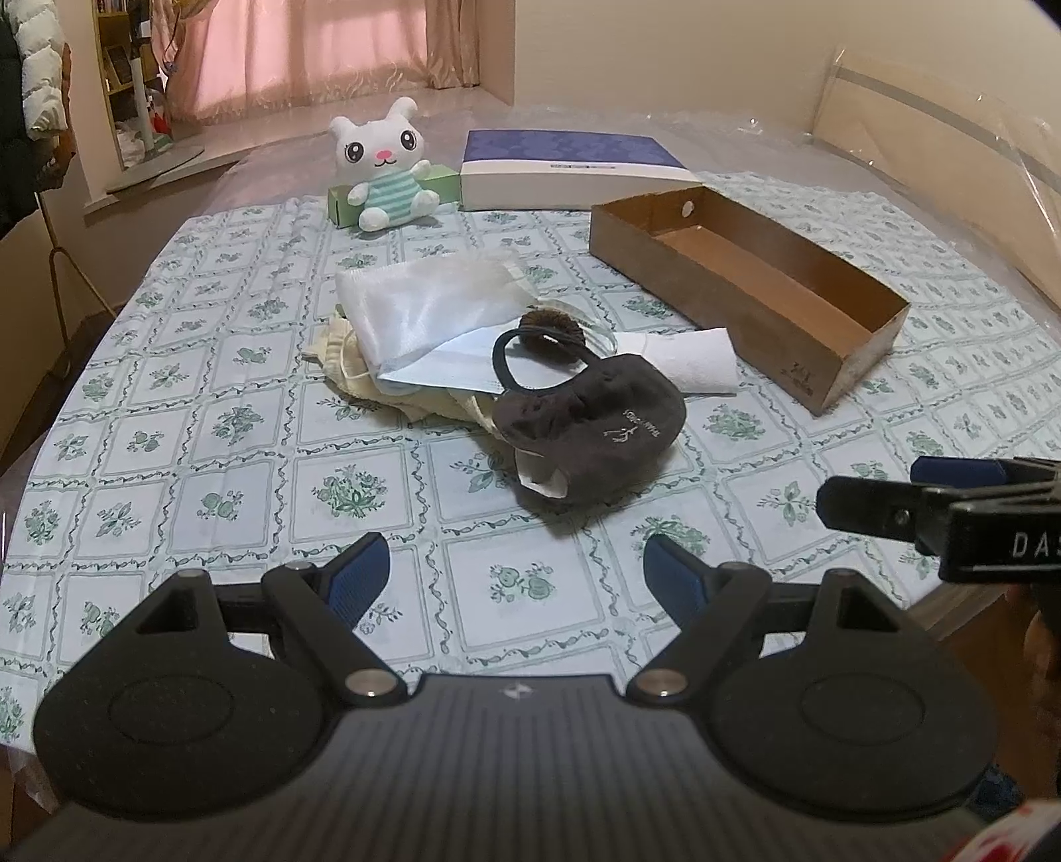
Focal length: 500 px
Between the blue face mask and the green box at (x=340, y=205), the one that lies farther from the camera is the green box.
distance from the white plush bunny at (x=384, y=166) to the folded white towel at (x=690, y=358) is roughly 460 mm
The dark grey cloth pouch is approximately 118 mm in width.
Of the white satin cloth and the blue-and-white flat box at (x=570, y=169), the lower depth value goes to the white satin cloth.
In this photo, of the white plush bunny and the floral tablecloth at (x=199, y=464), the one closer to the camera is the floral tablecloth.
